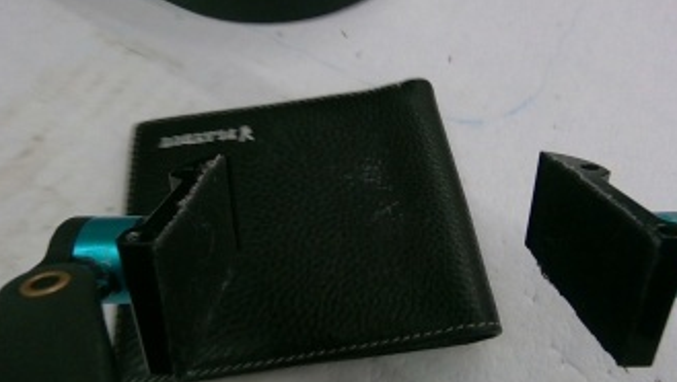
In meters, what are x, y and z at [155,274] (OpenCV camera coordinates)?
(-0.030, 0.014, 0.073)

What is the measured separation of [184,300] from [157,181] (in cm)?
8.2

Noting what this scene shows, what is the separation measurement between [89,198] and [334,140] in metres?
0.092

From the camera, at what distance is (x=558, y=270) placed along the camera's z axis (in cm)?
9.9

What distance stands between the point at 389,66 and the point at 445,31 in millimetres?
34

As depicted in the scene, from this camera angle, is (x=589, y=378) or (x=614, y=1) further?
(x=614, y=1)

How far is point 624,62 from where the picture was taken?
0.641 feet

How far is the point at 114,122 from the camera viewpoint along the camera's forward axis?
0.599ft

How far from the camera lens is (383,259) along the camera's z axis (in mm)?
135

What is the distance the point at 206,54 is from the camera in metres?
0.201

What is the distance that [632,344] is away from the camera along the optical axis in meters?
0.079

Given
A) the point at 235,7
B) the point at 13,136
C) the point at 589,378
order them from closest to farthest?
the point at 589,378 < the point at 13,136 < the point at 235,7

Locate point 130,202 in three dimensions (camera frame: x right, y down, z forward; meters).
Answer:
(-0.068, 0.004, 0.147)

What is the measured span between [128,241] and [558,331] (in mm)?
127

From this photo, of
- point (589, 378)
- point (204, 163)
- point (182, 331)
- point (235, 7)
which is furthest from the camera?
point (235, 7)

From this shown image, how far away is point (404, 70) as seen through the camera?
194 mm

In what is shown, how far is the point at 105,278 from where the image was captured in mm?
80

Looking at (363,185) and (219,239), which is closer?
(219,239)

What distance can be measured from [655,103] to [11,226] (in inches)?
9.99

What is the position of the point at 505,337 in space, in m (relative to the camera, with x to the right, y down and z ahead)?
(0.052, 0.046, 0.137)

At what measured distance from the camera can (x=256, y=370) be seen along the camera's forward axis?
124mm

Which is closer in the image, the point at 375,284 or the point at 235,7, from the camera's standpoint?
the point at 375,284

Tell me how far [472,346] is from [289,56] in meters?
0.140
